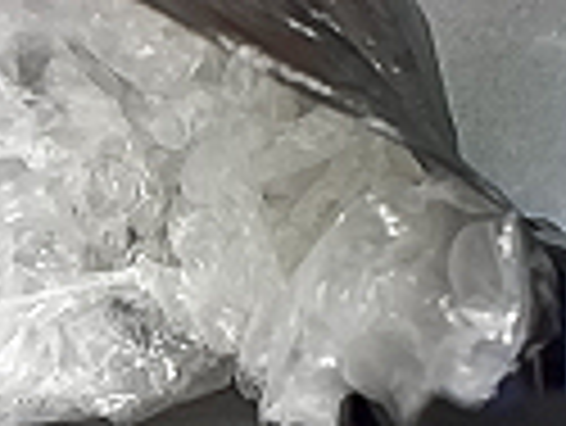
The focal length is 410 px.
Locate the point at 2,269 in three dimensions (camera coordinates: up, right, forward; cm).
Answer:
(-2.0, -9.6, 14.6)

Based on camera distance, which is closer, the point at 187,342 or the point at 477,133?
the point at 187,342

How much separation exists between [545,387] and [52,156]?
562mm

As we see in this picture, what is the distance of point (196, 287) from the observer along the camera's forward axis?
0.478ft

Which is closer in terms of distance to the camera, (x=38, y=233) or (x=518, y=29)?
(x=38, y=233)

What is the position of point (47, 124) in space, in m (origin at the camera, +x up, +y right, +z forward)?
(0.030, -0.080, 0.143)

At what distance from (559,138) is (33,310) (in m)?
1.014

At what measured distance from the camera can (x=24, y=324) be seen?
0.493 feet

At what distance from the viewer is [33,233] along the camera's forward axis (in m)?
0.149

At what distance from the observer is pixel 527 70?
2.650 ft

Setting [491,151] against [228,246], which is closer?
[228,246]

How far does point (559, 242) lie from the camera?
524 mm

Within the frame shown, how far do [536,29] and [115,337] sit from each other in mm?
959

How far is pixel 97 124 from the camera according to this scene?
149mm

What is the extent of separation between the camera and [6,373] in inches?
5.92

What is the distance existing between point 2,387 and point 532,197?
37.58 inches

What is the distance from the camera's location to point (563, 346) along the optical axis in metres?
0.481
